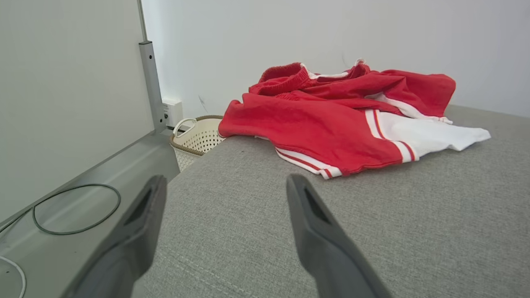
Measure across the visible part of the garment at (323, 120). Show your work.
Physical size ≈ 28.7 cm
Opposite edges: (220, 123), (444, 117)
Size in pixels = √((444 - 220)² + (123 - 117)²) = 224 px
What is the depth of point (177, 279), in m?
0.229
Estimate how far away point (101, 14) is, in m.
0.757
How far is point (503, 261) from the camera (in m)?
0.202
